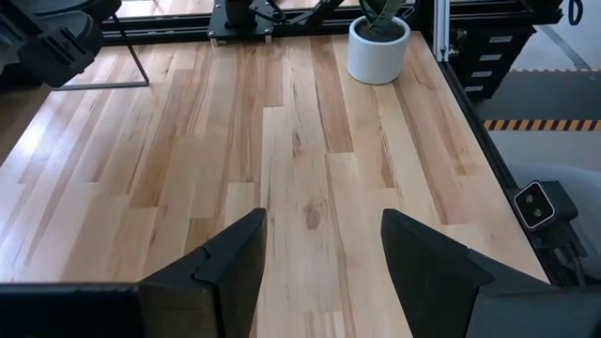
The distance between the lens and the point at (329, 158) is 43.1 centimeters.
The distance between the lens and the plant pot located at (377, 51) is 46.9 centimeters.
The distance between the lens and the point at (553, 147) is 158.2 centimeters.
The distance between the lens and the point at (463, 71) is 69.5 centimeters.
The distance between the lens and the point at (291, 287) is 32.9 centimeters.
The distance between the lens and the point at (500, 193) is 39.2 centimeters.
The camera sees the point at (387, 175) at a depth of 41.2 centimeters.
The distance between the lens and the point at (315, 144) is 44.7 centimeters.
